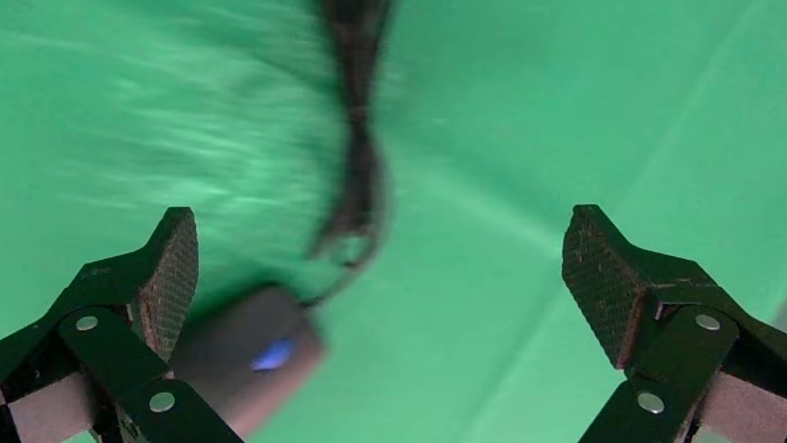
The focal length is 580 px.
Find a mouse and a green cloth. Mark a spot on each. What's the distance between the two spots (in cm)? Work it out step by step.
Mouse: pixel (247, 354), depth ≈ 24.9 cm
Green cloth: pixel (56, 60), depth ≈ 21.4 cm
Difference in the image plane ≈ 13.5 cm
Depth difference = 24.9 - 21.4 = 3.5 cm
Distance = √(difference in the image plane² + depth difference²) = √(13.5² + 3.5²) = 13.9 cm
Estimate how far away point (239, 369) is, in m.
0.248
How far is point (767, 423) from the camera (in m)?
0.096
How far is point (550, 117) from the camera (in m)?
0.273
